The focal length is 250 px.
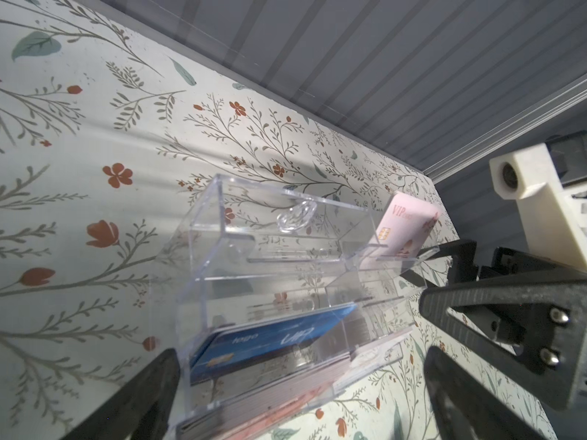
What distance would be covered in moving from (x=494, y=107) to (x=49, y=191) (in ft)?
2.41

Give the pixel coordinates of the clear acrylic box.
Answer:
(272, 274)

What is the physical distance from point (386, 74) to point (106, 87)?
37.5cm

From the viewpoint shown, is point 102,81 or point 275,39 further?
point 275,39

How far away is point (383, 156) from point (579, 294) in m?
0.43

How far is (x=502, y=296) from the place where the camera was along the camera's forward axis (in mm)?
133

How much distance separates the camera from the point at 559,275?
12.8cm

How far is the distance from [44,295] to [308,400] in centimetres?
13.8

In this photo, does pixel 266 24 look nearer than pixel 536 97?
Yes

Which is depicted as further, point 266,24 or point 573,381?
point 266,24

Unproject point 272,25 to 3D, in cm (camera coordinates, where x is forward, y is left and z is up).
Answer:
(29.2, 2.5, 21.4)

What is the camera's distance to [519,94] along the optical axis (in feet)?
1.68

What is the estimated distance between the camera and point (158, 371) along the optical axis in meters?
0.08

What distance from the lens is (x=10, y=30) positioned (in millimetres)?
159

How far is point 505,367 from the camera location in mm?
132

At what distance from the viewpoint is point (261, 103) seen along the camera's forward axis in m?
0.30

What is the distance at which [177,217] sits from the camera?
0.584 ft

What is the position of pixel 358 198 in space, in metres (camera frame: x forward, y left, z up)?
(0.361, -0.097, 0.029)
